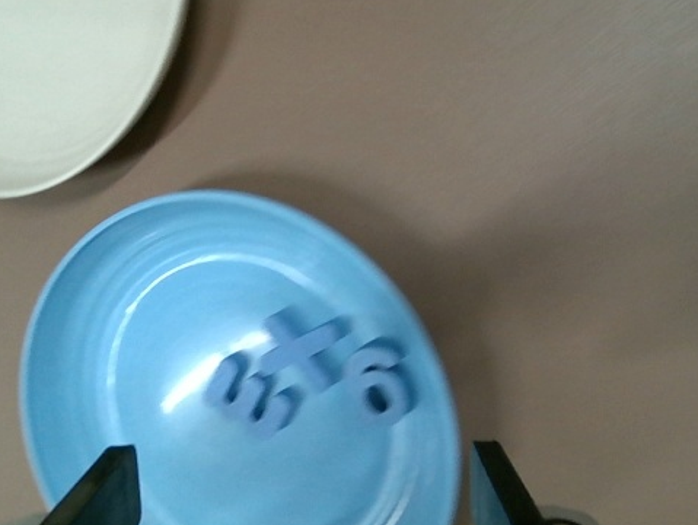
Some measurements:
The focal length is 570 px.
How far from the camera would you say the beige plate at column 21, row 25 is? Round it. If something is missing from the image, reply "absent". -> 26 cm from the camera.
dist point column 233, row 201 to point column 668, row 83? Round it. -> Looks like 16 cm.
Find a blue plate. Give the pixel, then the depth in cm. If something is missing from the image, reply "absent". -> column 79, row 317, 26 cm
Report the depth value at point column 469, row 43. Round it. -> It's 21 cm away.
